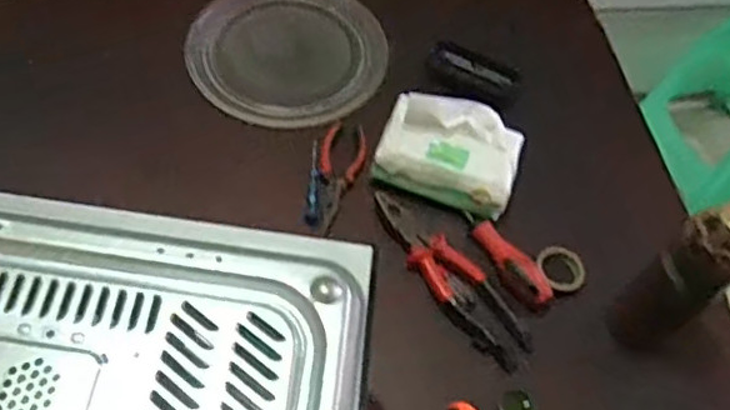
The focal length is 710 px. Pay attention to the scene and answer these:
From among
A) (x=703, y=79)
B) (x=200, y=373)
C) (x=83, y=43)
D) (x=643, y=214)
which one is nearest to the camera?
(x=200, y=373)

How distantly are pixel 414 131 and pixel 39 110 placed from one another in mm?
577

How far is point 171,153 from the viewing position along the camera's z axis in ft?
3.448

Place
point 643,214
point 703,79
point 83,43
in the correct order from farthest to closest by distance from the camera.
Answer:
point 703,79
point 83,43
point 643,214

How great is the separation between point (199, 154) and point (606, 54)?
1.898ft

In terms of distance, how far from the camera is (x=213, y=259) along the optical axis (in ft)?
1.474

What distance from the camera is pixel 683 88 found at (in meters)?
1.647

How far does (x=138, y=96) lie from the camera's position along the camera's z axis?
3.367ft

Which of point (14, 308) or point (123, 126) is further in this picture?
point (123, 126)

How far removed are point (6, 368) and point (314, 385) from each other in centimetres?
17.8

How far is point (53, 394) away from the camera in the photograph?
1.287ft

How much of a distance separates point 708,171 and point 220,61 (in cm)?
116.6

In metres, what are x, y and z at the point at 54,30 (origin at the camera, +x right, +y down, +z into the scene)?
(-0.444, -0.249, 0.969)

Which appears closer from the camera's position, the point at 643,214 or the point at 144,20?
the point at 643,214

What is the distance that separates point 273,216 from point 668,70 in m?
1.022

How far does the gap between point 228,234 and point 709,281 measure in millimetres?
383

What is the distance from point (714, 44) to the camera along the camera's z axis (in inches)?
60.83

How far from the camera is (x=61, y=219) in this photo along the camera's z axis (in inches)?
17.89

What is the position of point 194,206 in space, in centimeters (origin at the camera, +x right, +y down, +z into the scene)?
(-26.2, 0.3, 107.1)

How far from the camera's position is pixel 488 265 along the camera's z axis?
2.448ft

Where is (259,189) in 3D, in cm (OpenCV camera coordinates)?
(-16.2, -2.4, 107.3)

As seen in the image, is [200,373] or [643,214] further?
[643,214]

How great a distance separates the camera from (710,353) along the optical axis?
0.735 m
